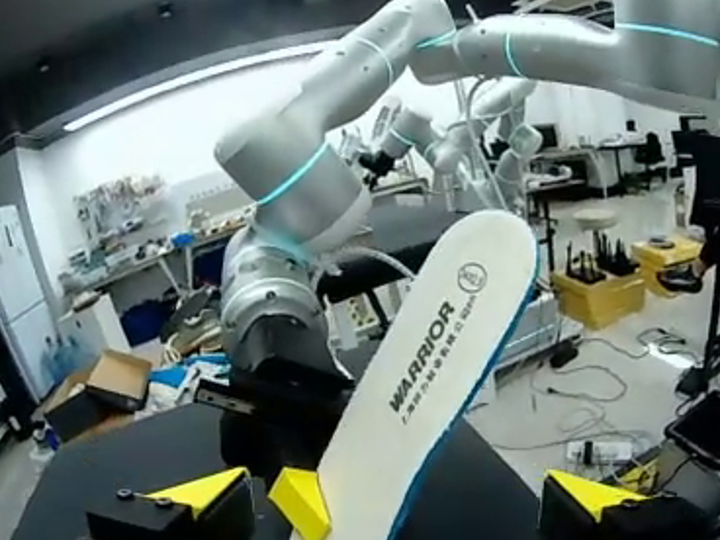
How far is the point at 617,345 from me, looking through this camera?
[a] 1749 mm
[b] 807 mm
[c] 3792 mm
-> a
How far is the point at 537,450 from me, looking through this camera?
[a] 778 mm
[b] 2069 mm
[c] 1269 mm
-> c
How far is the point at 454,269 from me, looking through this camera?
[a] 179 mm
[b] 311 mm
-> a
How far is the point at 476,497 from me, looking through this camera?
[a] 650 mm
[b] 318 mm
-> b
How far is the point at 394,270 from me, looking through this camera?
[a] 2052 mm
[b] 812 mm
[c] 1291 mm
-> c
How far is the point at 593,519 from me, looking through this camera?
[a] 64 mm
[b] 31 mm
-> a
